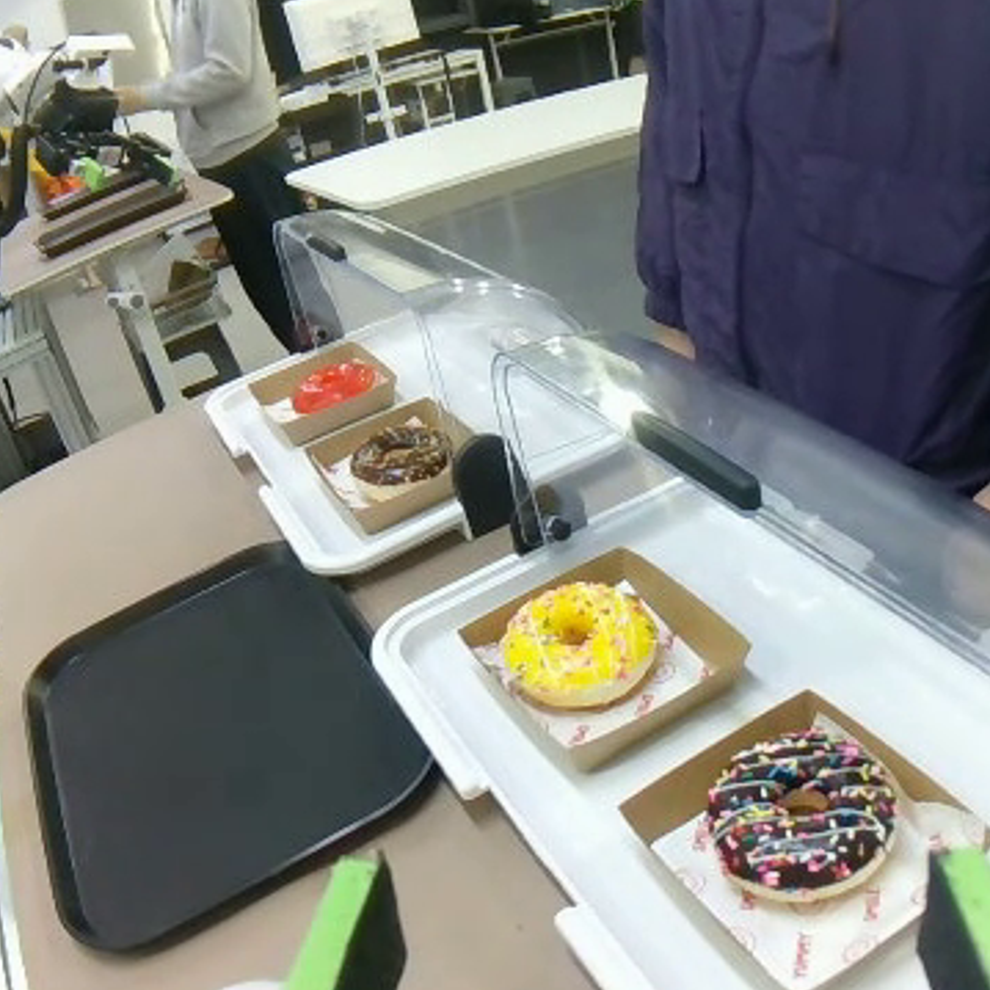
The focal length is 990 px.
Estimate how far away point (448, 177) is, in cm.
174.0
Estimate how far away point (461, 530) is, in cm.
77.3
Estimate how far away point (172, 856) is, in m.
0.544
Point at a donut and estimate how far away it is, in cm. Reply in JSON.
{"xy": [801, 809], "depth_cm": 46.0}
